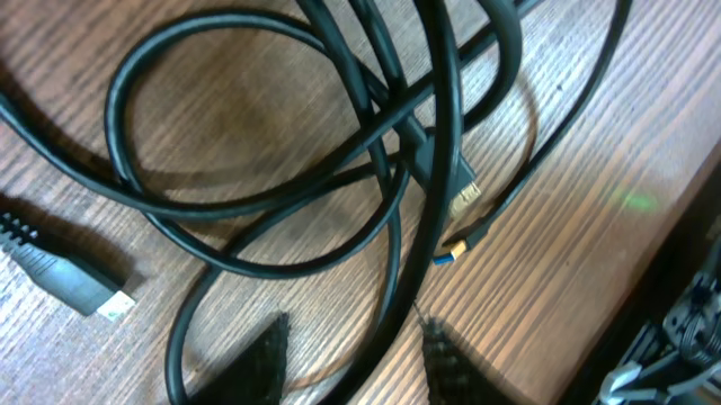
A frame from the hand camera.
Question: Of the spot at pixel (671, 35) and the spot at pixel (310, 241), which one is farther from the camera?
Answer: spot at pixel (671, 35)

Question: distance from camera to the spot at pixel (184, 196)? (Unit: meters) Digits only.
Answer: 0.13

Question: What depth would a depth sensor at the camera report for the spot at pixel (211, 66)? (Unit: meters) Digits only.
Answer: 0.12

